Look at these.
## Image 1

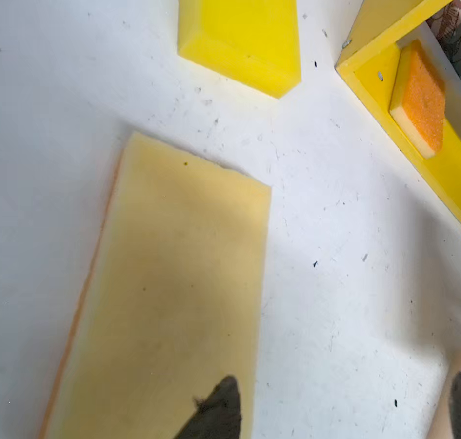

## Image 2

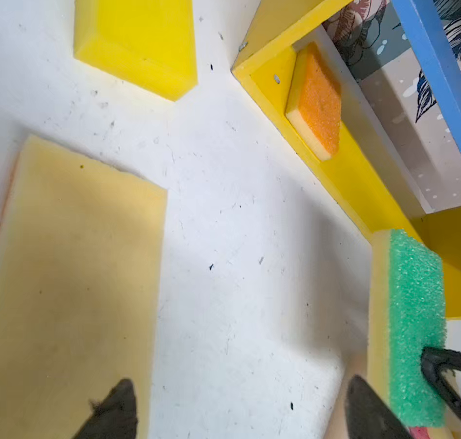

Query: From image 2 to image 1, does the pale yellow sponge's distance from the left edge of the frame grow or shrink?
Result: grow
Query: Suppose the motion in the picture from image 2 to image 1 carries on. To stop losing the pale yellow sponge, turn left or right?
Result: right
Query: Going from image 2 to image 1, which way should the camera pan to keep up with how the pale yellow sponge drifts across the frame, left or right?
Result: right
